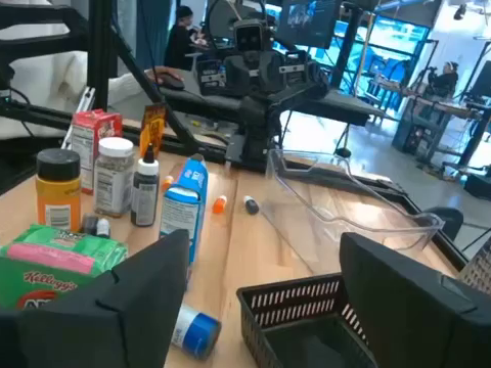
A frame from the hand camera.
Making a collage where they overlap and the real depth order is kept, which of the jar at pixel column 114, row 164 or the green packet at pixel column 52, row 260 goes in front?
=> the green packet
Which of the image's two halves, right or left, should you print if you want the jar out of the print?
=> right
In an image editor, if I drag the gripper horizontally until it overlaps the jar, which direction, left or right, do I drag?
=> left
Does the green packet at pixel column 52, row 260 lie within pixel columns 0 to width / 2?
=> yes
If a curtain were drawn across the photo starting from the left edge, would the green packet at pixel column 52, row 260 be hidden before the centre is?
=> yes
